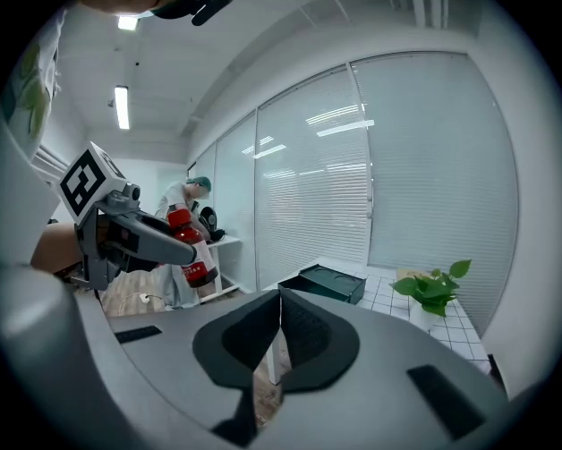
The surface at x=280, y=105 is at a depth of 1.12m.
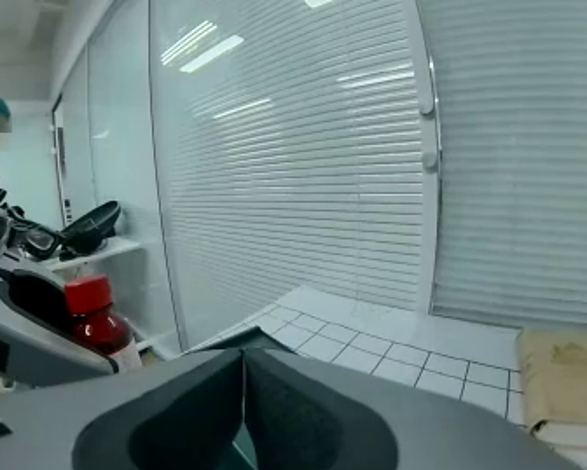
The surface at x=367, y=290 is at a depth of 0.64m.
